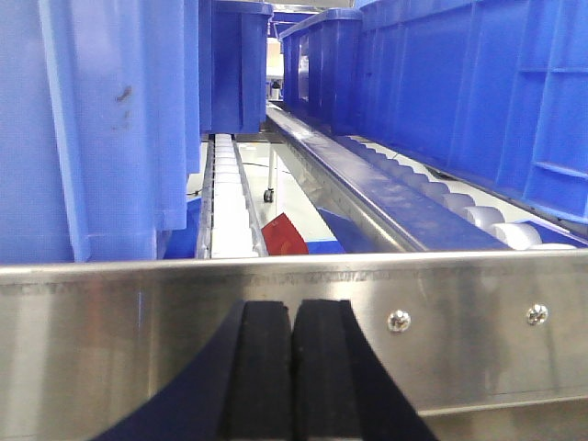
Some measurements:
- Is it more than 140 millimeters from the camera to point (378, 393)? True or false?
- false
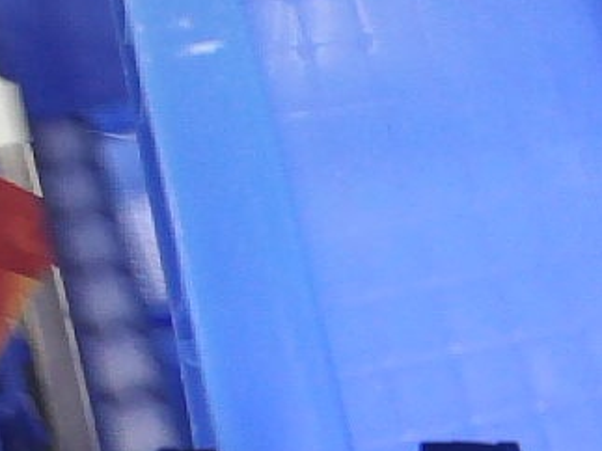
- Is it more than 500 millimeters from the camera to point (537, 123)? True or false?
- false
